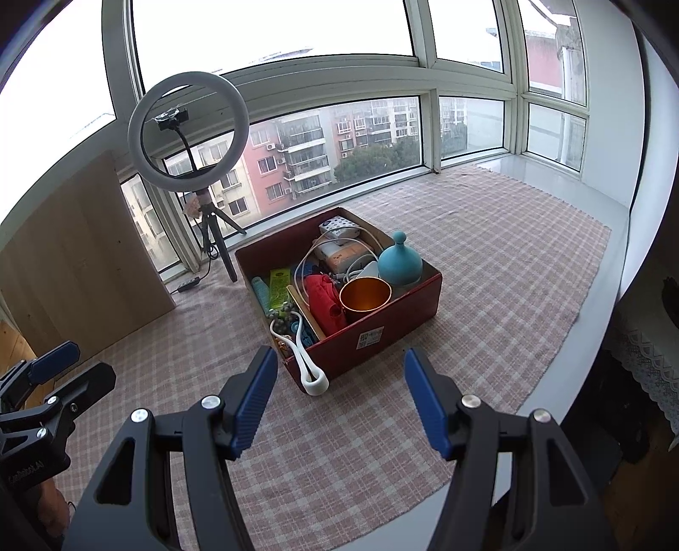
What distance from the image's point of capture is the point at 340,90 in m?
0.554

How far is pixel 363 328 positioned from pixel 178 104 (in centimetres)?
62.6

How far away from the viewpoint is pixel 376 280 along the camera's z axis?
376 millimetres

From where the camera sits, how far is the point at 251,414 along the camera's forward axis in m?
0.080

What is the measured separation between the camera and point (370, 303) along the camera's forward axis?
392 mm

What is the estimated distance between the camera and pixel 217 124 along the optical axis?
0.468m

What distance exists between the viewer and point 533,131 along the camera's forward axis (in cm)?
96.7

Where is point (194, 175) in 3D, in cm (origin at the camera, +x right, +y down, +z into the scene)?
(-29.8, -21.8, 44.1)

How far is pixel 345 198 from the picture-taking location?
78.6 cm

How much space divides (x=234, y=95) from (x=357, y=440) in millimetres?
583

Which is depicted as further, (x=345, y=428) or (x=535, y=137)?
(x=535, y=137)

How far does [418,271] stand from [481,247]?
284 mm

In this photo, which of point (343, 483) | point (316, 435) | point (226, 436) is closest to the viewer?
point (226, 436)

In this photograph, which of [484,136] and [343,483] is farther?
[484,136]

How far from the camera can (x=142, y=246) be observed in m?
0.452

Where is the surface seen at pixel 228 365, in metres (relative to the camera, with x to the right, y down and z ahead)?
(-0.189, 0.142, 0.396)

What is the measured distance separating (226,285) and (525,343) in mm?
614
